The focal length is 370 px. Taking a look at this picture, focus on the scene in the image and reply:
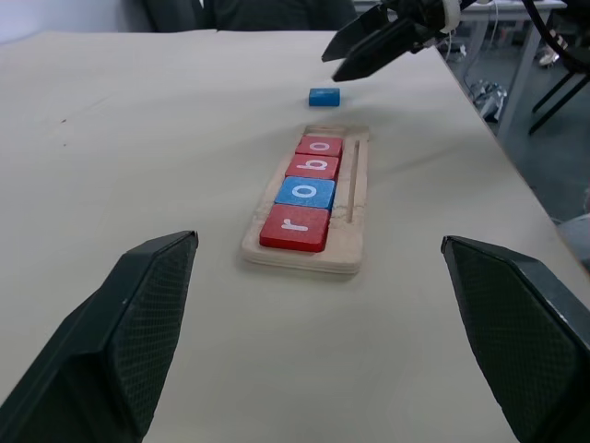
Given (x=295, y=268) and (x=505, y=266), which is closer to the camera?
(x=505, y=266)

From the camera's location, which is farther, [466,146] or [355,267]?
[466,146]

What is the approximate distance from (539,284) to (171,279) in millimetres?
75

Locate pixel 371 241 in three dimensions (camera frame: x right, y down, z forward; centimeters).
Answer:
(4.1, 0.8, 19.5)

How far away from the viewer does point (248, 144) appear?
0.955 ft

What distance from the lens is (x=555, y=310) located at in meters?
0.062

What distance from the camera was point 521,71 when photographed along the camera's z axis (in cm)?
115.0

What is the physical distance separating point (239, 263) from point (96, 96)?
0.334 meters

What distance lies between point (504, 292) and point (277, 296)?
10.6 centimetres

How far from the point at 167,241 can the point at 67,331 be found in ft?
0.102

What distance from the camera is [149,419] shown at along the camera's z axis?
72 mm

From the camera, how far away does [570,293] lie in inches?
2.62

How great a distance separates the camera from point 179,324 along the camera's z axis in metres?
0.088

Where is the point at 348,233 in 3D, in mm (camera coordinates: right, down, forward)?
(27, 4, 180)

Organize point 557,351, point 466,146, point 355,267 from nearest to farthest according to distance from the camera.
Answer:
point 557,351 → point 355,267 → point 466,146

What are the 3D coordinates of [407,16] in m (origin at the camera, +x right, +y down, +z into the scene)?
(0.088, -0.164, 0.279)

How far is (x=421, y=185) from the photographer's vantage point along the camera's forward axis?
0.235 m

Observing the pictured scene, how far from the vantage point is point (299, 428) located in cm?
10.8

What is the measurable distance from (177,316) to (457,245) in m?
0.074

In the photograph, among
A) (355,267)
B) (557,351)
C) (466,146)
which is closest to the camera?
(557,351)

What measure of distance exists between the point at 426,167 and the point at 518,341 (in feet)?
0.663

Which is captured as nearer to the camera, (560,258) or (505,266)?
(505,266)

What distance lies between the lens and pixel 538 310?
6.4 cm
